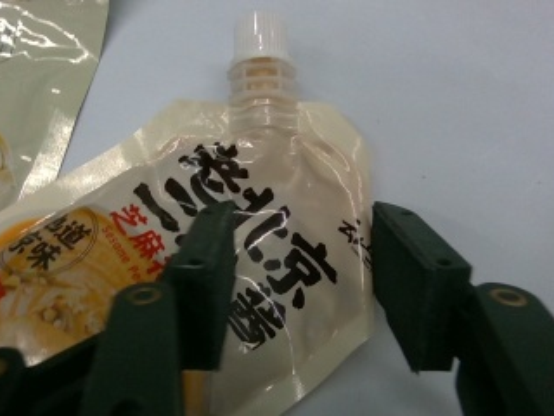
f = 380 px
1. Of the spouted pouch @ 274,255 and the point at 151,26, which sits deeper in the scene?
point at 151,26
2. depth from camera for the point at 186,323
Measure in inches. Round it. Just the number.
3
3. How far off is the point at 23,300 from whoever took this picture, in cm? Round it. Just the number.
9
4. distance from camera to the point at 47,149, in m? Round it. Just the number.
0.12
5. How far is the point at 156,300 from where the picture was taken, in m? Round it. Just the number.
0.06
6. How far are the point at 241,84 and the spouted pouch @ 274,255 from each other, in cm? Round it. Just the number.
5
